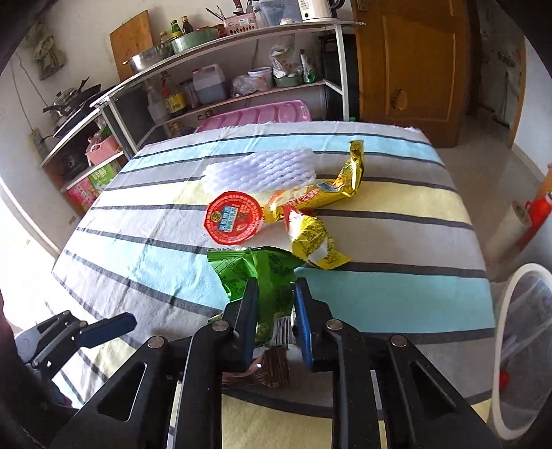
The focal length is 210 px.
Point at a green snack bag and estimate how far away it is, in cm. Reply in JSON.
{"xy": [273, 265], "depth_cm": 11.8}
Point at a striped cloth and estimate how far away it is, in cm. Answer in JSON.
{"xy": [414, 278], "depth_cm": 12.8}
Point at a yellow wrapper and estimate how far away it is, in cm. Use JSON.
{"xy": [313, 244], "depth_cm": 13.8}
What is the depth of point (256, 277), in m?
0.113
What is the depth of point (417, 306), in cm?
11.5
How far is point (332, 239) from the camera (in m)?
0.148
